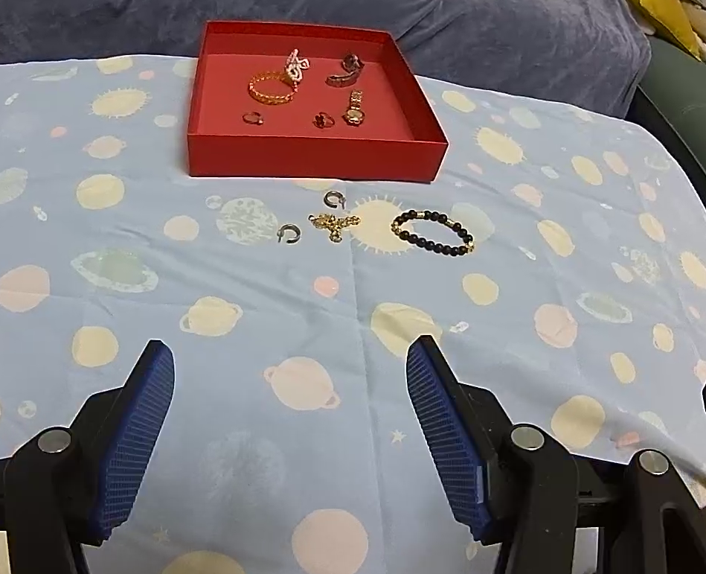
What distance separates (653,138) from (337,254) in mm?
670

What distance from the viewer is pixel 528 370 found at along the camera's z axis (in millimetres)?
355

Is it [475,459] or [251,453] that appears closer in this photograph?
[475,459]

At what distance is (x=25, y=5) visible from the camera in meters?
0.661

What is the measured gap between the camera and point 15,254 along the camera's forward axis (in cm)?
30.3

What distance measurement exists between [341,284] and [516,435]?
0.938 ft

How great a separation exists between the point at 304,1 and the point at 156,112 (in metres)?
0.574

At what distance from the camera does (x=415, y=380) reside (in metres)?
0.120

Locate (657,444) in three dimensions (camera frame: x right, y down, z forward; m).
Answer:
(0.276, 0.147, 0.332)

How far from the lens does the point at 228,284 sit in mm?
340

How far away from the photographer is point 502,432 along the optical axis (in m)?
0.086

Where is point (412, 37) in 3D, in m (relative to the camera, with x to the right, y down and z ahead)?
(0.147, -0.546, 0.914)

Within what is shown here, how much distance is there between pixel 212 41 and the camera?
0.499 metres

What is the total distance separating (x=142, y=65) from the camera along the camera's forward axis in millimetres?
478

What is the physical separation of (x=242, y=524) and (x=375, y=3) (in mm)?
964

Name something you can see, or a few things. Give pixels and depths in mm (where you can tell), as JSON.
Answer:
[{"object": "black bead bracelet", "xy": [433, 230]}, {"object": "gold bracelet", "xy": [272, 88]}, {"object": "red tray", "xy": [315, 159], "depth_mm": 401}]

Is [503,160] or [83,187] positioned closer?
[83,187]
